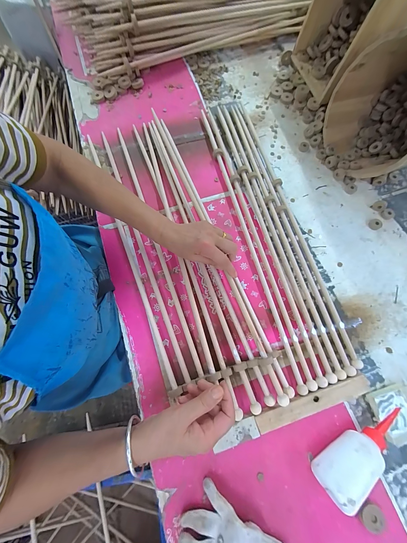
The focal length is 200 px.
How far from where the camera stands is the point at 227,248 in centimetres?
36.2

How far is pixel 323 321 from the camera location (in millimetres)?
396

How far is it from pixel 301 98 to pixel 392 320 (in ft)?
1.98

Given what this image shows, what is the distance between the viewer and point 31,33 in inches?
30.81

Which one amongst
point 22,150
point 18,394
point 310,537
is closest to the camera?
point 18,394

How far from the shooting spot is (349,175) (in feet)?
1.57

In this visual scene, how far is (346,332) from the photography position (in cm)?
38.4

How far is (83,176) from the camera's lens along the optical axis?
32.5cm

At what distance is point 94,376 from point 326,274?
520 mm

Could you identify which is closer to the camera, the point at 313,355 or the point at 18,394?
the point at 18,394

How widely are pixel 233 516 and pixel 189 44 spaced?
1.03m

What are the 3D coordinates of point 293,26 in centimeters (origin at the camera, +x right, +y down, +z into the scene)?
(27.3, -74.5, 60.1)

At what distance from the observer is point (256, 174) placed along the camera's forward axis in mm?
469

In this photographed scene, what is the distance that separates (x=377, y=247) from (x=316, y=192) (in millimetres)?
186

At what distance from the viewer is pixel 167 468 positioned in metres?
0.33

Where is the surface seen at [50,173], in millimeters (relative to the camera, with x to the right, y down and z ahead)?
(-242, -154, 312)

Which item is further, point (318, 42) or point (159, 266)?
point (318, 42)

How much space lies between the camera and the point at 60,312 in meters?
0.23

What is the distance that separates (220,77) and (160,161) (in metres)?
0.36

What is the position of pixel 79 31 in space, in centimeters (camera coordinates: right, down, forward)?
(-39.0, -75.2, 62.0)

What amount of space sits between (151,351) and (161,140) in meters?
0.51

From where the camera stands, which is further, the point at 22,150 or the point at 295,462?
the point at 295,462

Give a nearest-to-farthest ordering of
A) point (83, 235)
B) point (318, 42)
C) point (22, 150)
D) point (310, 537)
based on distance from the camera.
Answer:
point (22, 150) < point (310, 537) < point (83, 235) < point (318, 42)
